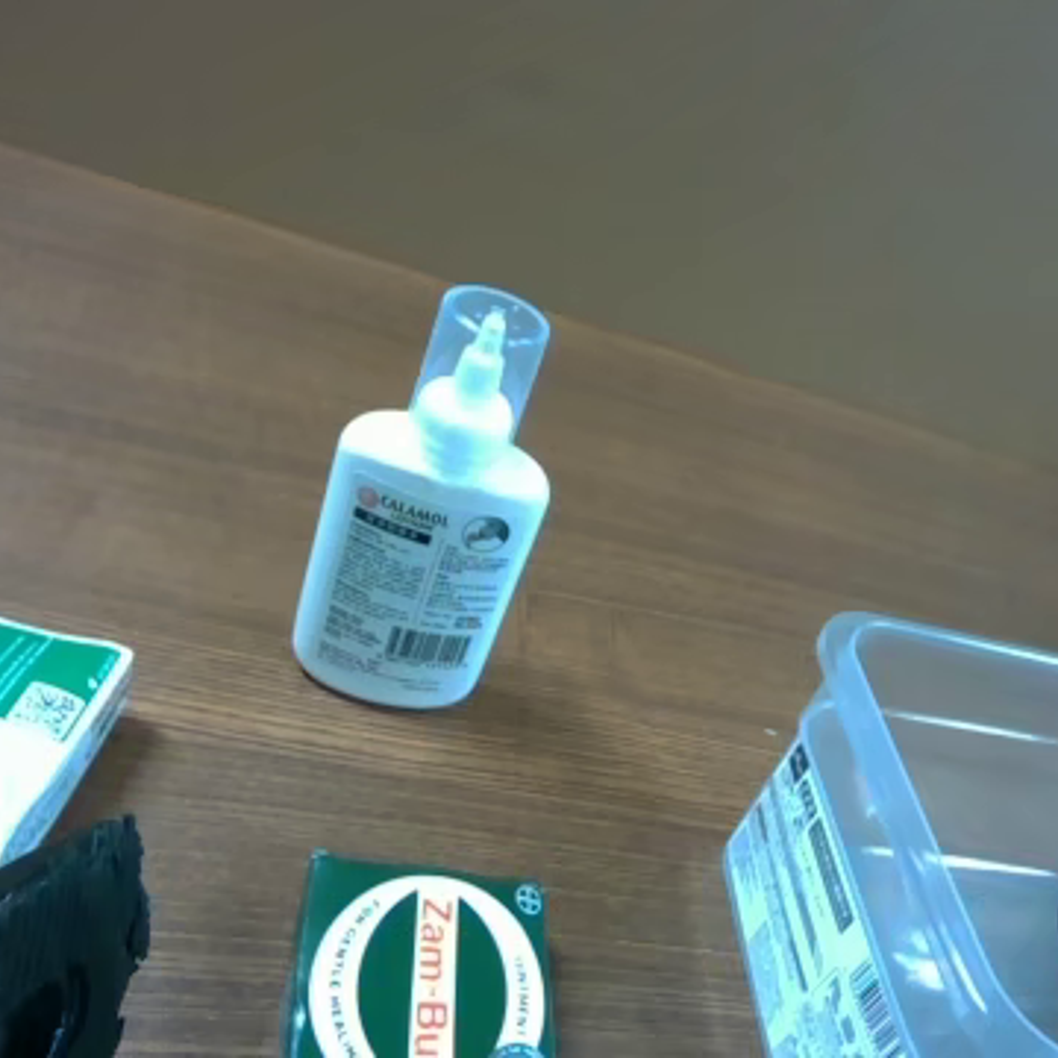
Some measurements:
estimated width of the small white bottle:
2.4 inches.
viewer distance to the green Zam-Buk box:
8.8 inches.
